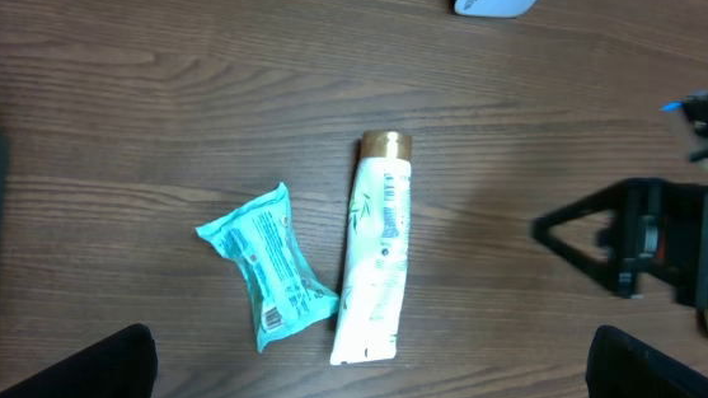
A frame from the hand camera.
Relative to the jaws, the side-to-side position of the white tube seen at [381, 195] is 1.5 cm right.
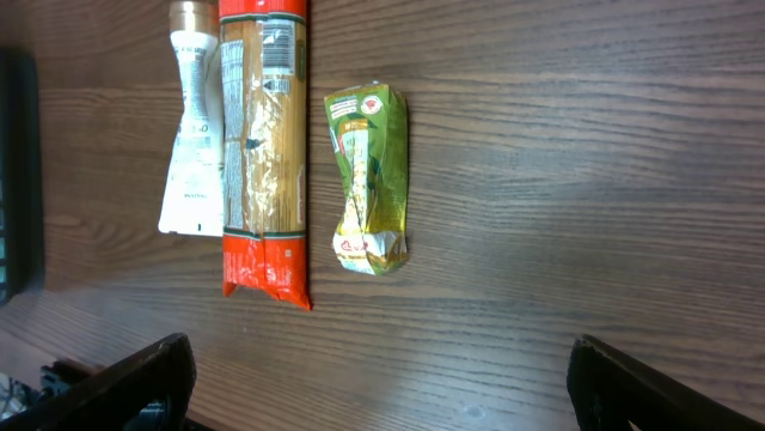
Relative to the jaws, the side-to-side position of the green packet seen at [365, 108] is 1.1 cm left.
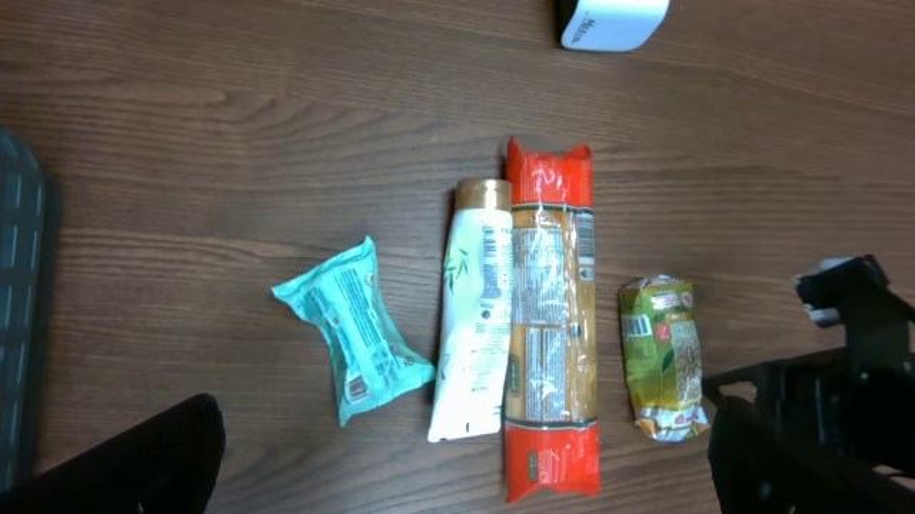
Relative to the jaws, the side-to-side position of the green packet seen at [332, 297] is 9.7 cm left.
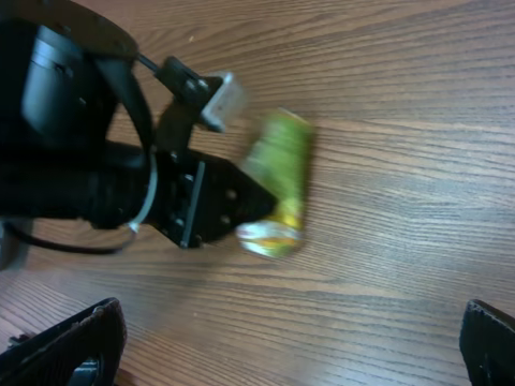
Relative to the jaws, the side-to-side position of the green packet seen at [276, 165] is 1.6 cm left.
